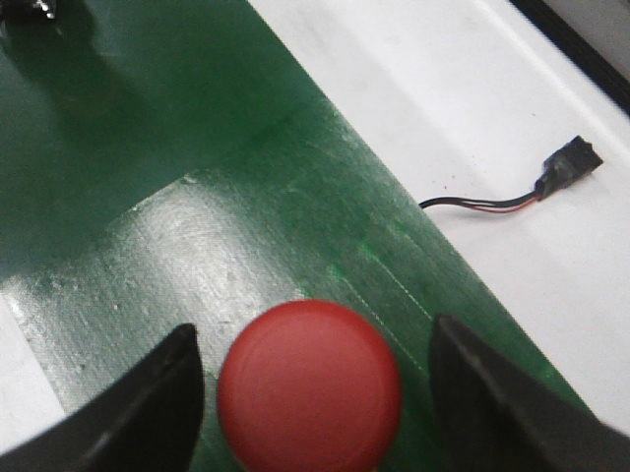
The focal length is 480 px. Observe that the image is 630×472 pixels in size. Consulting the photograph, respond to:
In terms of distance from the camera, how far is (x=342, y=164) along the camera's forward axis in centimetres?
20.0

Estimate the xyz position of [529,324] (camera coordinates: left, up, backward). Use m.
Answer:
(-0.111, -0.051, -0.251)

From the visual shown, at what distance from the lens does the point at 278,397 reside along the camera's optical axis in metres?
0.111

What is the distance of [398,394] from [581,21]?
28.5 cm

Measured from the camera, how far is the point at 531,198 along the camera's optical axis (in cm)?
27.0

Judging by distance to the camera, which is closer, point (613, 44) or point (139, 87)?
point (139, 87)

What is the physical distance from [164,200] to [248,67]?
0.071 m

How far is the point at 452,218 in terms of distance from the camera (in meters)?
0.269

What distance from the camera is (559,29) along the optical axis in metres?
0.312

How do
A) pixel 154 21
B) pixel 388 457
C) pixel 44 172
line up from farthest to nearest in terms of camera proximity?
1. pixel 154 21
2. pixel 44 172
3. pixel 388 457

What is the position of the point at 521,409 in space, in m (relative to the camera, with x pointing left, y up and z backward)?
(-0.032, -0.029, -0.076)

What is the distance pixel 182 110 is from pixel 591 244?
22.5 cm

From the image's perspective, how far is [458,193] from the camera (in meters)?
0.275

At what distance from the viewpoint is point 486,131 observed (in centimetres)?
29.0

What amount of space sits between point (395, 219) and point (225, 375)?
0.327ft

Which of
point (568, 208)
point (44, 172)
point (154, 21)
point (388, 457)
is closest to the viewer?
point (388, 457)

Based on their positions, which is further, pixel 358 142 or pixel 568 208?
pixel 568 208

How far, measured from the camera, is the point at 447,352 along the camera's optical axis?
103mm

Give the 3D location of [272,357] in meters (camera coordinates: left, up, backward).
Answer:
(0.010, -0.032, -0.116)

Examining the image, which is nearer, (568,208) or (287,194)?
(287,194)

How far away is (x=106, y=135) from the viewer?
0.202 meters

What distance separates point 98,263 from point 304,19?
21.0cm

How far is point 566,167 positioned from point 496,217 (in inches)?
1.88
